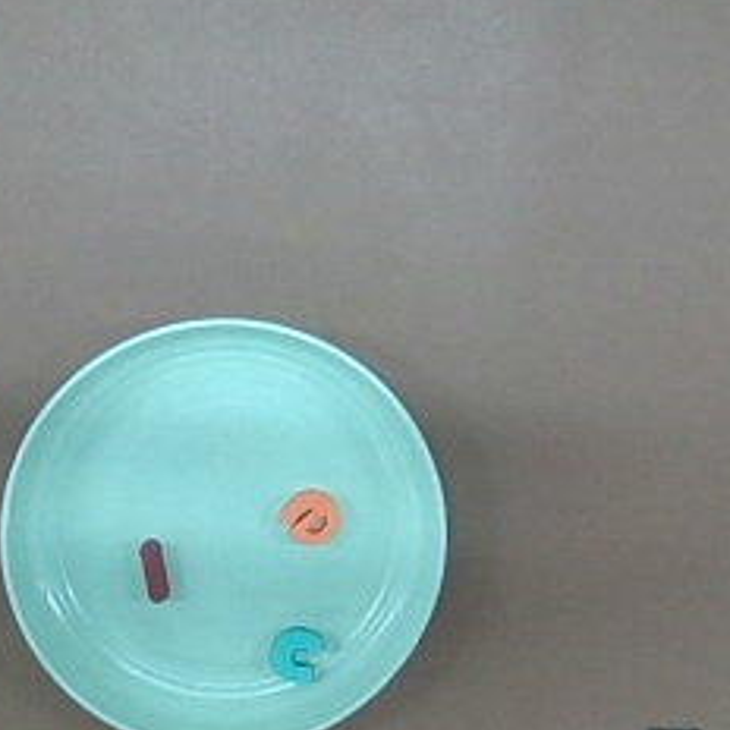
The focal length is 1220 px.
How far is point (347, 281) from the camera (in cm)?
56.5
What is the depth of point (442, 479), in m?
0.57
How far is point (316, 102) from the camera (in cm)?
55.8
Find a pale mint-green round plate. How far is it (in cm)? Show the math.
Pixel: (184, 438)
Edges: (1, 538), (445, 538)
Span in the image = 445 - 1 = 444 px
Physical span ≈ 19.8 cm
Depth = focal length * physical span / span in the image = 1220 * 19.8 / 444 = 54.4 cm
